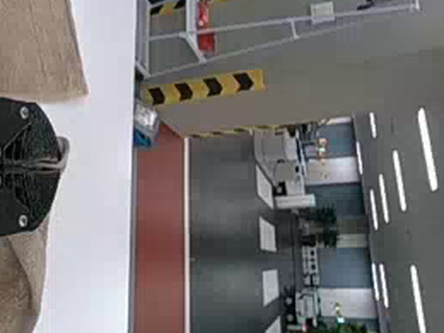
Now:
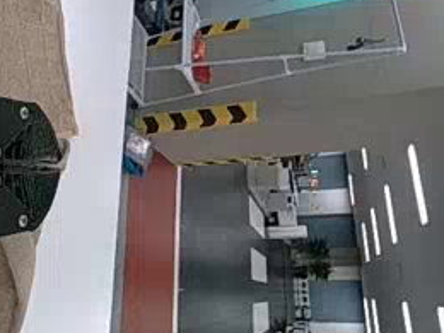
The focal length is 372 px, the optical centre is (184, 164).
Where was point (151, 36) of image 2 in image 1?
[153, 5]
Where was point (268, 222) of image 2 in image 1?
[276, 192]
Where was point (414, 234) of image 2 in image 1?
[423, 200]
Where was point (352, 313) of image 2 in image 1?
[360, 279]
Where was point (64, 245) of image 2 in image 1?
[80, 205]
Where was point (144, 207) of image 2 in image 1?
[153, 179]
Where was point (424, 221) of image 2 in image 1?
[434, 187]
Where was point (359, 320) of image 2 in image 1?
[367, 285]
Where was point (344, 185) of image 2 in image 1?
[352, 153]
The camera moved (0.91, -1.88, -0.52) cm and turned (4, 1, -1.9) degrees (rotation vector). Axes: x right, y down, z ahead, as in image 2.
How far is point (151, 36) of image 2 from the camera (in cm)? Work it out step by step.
In image 1: (153, 5)
Lens distortion: small
With the camera's turn undone = (153, 5) rotated by (-4, -1, 1.9) degrees = (152, 34)
Shift in y = 34 - 36 = -2 px, too small to triangulate
Depth ≈ 259.8 cm
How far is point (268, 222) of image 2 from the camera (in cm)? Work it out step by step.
In image 1: (276, 192)
Lens distortion: small
With the camera's turn undone = (276, 192) rotated by (-4, -1, 1.9) degrees = (268, 221)
Shift in y = 221 - 222 = -1 px, too small to triangulate
Depth ≈ 892.5 cm
